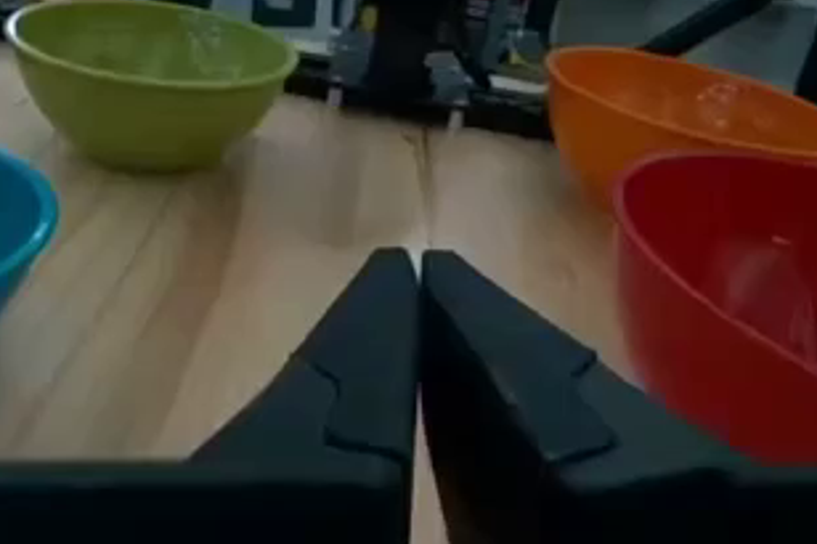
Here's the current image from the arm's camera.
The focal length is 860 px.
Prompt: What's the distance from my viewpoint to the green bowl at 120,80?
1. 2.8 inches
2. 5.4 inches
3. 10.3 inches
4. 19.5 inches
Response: 4. 19.5 inches

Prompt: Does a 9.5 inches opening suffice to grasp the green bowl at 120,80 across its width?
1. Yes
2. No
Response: 1. Yes

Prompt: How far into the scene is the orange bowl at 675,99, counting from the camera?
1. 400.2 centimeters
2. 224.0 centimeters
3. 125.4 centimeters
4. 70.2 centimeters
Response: 4. 70.2 centimeters

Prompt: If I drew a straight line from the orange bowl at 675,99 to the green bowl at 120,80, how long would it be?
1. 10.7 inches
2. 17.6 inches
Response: 2. 17.6 inches

